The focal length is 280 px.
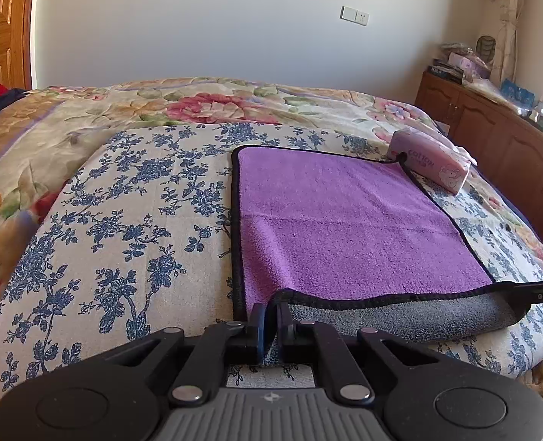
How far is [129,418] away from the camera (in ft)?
0.143

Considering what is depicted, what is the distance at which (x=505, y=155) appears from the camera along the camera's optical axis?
1024 millimetres

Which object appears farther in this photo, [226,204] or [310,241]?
[226,204]

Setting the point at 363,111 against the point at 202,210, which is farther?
the point at 363,111

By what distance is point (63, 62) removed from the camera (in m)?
1.189

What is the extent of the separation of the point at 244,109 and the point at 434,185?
0.470 meters

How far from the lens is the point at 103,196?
28.0 cm

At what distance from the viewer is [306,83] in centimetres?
160.2

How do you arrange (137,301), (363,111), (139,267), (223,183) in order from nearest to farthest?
1. (137,301)
2. (139,267)
3. (223,183)
4. (363,111)

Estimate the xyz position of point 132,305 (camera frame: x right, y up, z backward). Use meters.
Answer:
(-0.099, -0.059, -0.178)

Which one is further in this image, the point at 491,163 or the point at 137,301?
the point at 491,163

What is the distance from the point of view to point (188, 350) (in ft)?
0.271

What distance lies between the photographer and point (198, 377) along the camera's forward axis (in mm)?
62

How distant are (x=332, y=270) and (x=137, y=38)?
1.704m

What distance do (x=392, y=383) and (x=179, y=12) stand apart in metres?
1.758

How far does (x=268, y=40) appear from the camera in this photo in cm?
140.7

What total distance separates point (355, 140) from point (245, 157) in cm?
26.3

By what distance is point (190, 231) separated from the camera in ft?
0.828

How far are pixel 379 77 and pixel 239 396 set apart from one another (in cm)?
197.8

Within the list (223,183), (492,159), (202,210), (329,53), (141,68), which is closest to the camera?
(202,210)

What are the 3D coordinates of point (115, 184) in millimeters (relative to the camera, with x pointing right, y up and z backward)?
(-186, 46, -302)

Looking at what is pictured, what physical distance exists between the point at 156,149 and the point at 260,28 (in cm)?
138.8

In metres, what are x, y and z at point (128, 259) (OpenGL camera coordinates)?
(-0.118, -0.030, -0.212)
